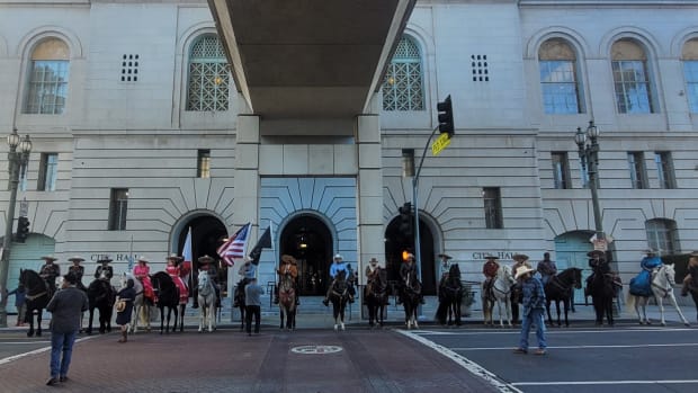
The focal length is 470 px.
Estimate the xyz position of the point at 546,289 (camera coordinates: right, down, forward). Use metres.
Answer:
(6.88, 3.25, 16.19)

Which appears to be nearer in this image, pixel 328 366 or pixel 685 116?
pixel 328 366

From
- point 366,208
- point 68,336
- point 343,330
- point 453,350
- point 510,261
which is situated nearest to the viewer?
point 68,336

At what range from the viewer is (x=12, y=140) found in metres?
19.4

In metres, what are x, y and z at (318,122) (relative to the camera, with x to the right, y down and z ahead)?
(-1.33, -3.19, 19.98)

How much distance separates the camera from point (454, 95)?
27.3 metres

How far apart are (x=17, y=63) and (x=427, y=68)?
24.2 meters

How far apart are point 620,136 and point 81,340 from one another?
29683mm

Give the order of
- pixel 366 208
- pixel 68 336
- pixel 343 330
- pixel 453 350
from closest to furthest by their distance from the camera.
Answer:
1. pixel 68 336
2. pixel 453 350
3. pixel 343 330
4. pixel 366 208

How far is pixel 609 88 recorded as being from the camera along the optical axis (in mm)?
28953

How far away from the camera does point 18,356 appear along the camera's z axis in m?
10.5

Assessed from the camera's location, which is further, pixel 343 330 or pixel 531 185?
pixel 531 185

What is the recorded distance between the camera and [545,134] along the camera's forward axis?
28.2 metres

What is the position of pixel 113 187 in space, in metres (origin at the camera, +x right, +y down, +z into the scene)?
(-13.09, -0.50, 25.81)

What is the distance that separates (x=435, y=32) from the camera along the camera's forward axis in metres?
28.1

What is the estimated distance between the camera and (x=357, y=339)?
490 inches

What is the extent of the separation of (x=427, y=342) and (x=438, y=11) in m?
22.9

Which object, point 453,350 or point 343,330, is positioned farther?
point 343,330

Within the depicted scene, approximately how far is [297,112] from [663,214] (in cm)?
2297

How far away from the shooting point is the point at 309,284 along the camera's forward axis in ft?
99.9

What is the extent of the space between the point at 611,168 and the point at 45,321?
101 feet

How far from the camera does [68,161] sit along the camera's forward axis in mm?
26578

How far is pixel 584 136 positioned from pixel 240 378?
19.4 metres
